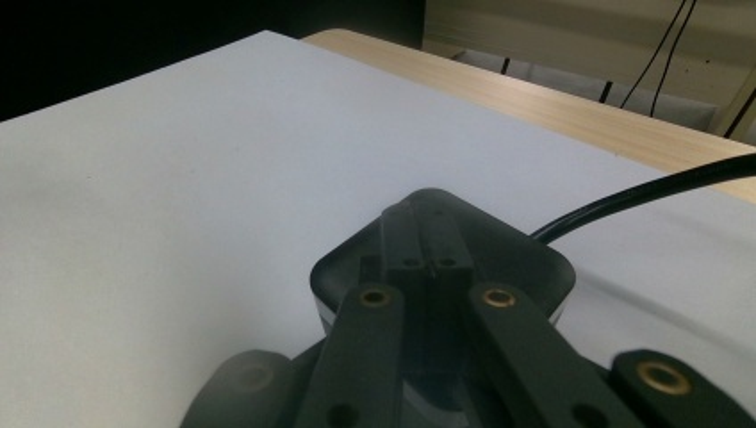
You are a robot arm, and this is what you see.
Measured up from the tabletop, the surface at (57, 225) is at 0.0 cm.
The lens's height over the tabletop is 14.8 cm.
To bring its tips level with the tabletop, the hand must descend 6.6 cm.
